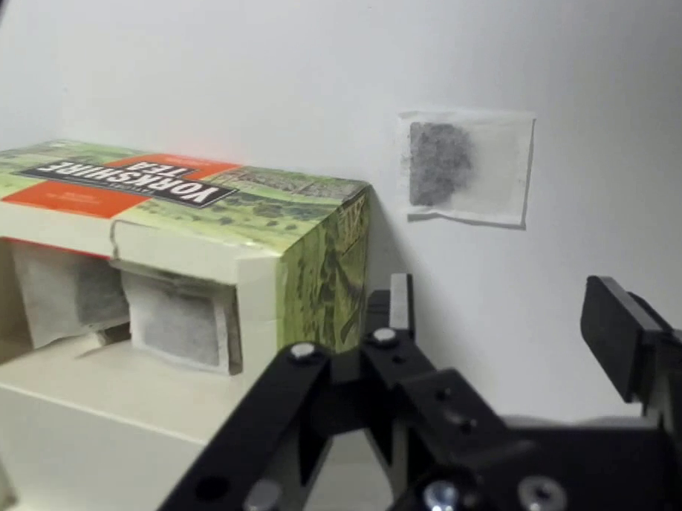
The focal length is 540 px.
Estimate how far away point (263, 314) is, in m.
0.248
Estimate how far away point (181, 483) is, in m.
0.081
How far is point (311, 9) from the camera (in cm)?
31.0
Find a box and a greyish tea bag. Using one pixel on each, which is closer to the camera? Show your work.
Box: at (253, 231), depth ≈ 25.4 cm
Greyish tea bag: at (71, 290), depth ≈ 34.7 cm
Compare the depths: 25.4 < 34.7
Closer: box
